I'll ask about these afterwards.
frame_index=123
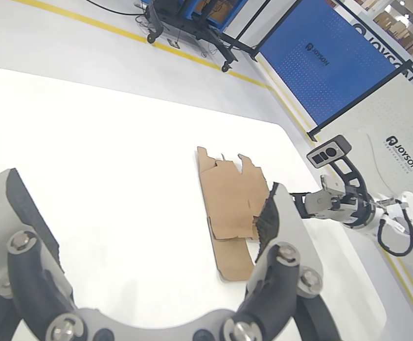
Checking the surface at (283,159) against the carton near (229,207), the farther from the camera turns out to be the surface at (283,159).
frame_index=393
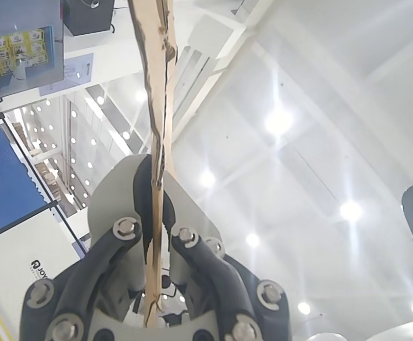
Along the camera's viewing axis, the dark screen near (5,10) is 1447 millimetres out.
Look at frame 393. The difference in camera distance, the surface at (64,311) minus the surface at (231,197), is -5374 millimetres.
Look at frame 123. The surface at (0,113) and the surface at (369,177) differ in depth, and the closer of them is the surface at (0,113).
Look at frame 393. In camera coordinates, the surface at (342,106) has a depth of 3986 millimetres.
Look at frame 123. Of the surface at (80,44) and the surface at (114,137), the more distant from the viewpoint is the surface at (80,44).
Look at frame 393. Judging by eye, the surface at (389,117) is 3686 millimetres from the camera.
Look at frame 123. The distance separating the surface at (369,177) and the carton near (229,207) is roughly 2951 millimetres.
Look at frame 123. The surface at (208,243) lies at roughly 354 millimetres from the camera.
